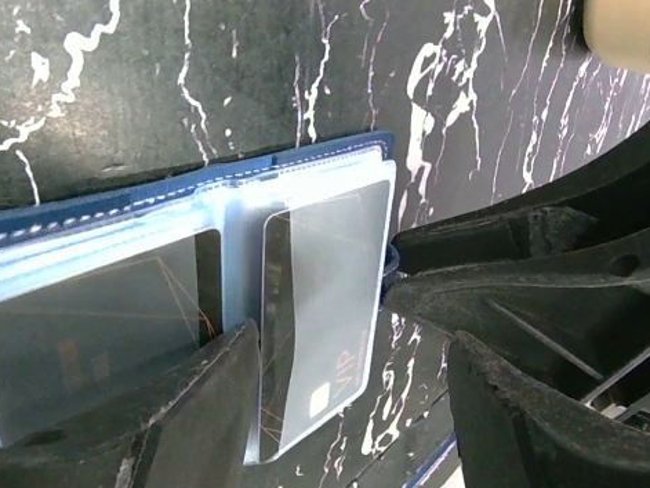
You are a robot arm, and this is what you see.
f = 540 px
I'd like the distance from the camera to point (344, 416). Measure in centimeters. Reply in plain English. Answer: Looks like 24.3 centimetres.
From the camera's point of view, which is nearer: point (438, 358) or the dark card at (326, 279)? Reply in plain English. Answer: The dark card at (326, 279).
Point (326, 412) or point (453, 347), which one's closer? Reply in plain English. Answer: Point (453, 347), I think.
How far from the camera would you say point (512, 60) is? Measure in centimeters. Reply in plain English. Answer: Maybe 24.8 centimetres.
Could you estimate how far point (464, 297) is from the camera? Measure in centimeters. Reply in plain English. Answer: Estimated at 18.4 centimetres.
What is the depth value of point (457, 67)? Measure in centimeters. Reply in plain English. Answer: It's roughly 21.1 centimetres from the lens.
